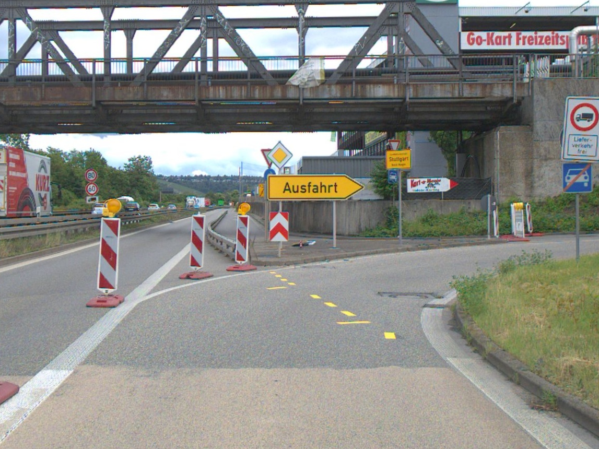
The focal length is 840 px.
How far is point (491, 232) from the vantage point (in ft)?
97.3

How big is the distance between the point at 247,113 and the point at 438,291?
30.0 meters

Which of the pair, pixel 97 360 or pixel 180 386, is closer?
pixel 180 386

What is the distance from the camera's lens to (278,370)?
8004 mm

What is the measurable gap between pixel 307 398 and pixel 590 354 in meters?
2.60

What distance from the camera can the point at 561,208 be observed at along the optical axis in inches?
1503

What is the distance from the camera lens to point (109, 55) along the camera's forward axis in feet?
141

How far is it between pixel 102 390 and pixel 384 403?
232 centimetres

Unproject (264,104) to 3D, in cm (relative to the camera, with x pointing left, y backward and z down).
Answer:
(173, -4181, -570)

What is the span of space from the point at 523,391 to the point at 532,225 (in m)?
28.9

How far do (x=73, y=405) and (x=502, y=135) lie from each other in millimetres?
35967

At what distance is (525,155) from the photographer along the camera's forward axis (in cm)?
4024

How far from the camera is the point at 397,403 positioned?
6733mm

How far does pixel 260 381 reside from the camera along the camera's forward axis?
7489mm

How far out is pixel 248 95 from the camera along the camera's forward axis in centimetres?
4028

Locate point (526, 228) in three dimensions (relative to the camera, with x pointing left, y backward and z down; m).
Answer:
(-9.45, -35.76, 0.15)

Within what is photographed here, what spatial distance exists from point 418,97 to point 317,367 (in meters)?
33.3

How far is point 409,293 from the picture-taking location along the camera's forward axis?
15834 millimetres

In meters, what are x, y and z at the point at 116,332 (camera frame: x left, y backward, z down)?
(2.21, -10.11, 1.24)

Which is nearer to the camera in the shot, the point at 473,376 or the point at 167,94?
the point at 473,376

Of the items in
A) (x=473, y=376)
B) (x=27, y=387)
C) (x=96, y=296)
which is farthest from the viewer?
(x=96, y=296)

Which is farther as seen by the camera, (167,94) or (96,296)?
(167,94)

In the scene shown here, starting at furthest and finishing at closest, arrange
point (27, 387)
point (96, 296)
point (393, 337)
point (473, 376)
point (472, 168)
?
point (472, 168)
point (96, 296)
point (393, 337)
point (473, 376)
point (27, 387)
